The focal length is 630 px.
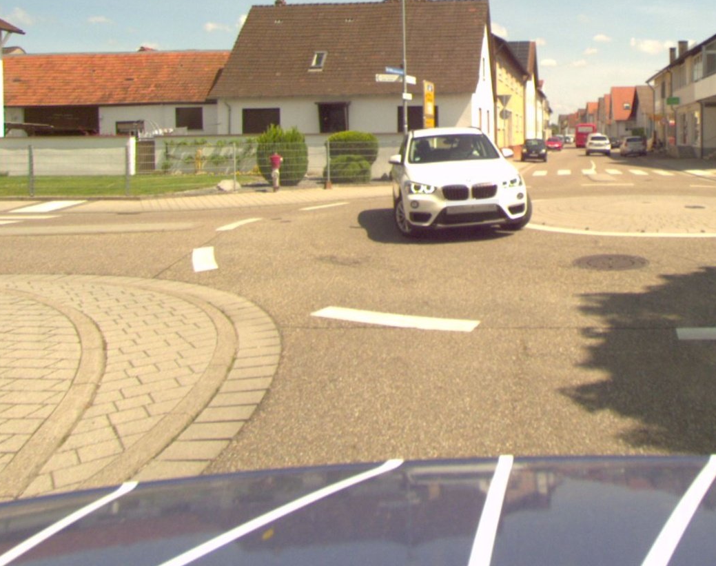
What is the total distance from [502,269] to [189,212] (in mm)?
9691

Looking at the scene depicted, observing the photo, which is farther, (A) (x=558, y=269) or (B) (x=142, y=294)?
(B) (x=142, y=294)

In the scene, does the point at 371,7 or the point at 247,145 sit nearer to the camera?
the point at 247,145

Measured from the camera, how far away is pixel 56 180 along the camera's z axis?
2392cm

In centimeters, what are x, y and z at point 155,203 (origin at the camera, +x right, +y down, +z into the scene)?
(-476, -206, 1701)

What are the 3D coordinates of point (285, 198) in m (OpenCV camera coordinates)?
(-1.74, -2.20, 17.09)

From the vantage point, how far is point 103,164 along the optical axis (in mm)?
26162

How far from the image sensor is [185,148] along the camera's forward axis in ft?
81.8

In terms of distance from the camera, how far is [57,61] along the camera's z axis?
36.7m

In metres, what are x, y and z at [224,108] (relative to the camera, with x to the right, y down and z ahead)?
(-5.72, -7.79, 29.22)

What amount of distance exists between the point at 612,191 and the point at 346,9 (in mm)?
18843

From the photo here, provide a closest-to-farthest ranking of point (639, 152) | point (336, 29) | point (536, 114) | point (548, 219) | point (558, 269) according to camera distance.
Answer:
point (558, 269) < point (548, 219) < point (336, 29) < point (639, 152) < point (536, 114)

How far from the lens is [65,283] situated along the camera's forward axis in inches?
348

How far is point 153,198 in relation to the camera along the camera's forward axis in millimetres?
17470

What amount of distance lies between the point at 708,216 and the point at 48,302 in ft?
32.4

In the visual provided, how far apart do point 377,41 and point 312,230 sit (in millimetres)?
19803

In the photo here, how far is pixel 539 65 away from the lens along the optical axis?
203 ft

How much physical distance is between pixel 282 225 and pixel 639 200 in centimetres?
817

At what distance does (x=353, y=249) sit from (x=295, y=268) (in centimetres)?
118

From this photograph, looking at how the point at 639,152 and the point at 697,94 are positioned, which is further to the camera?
the point at 639,152

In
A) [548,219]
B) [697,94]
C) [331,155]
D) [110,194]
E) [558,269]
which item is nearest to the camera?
[558,269]

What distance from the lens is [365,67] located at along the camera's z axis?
27.6 metres

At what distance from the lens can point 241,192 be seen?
18673 mm
